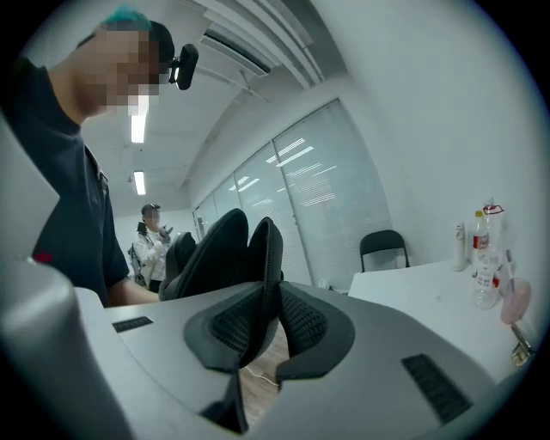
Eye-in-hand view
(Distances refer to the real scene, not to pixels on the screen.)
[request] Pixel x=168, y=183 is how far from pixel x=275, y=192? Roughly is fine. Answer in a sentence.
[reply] The actual distance between pixel x=275, y=192 and pixel x=168, y=183 is close to 415 cm.
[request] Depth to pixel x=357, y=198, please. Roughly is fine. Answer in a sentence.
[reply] Pixel x=357, y=198 sits 127 cm from the camera.
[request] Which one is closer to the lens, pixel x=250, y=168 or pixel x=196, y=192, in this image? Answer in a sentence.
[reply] For pixel x=250, y=168 versus pixel x=196, y=192, closer to the camera is pixel x=250, y=168.
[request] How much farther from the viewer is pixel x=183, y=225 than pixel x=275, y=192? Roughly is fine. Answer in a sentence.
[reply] The camera's distance to pixel x=183, y=225 is greater than its distance to pixel x=275, y=192 by 231 cm.
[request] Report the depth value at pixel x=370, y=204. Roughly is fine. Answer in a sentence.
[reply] Relative to the camera, pixel x=370, y=204 sits at a depth of 119 cm.
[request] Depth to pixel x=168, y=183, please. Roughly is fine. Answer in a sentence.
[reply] From the lens, pixel x=168, y=183 is about 371 cm away.
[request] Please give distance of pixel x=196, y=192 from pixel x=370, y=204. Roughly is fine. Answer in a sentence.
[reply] The segment joining pixel x=196, y=192 and pixel x=370, y=204 has a length of 450 cm.
